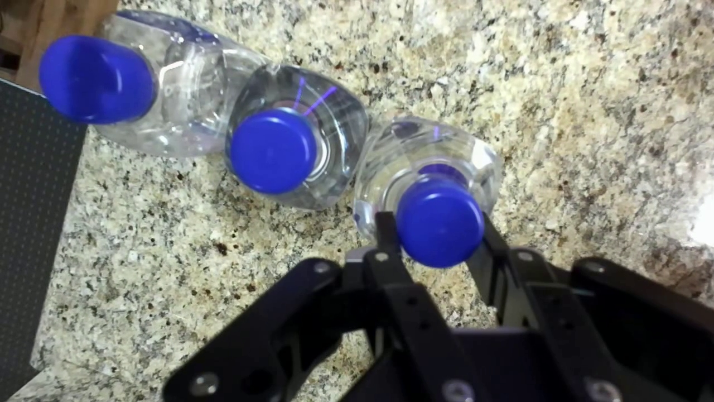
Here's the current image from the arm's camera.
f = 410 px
The blue bottle cap seen at <439, 216> has a width of 3 cm.
The blue bottle cap seen at <439, 216> is at a depth of 14 cm.
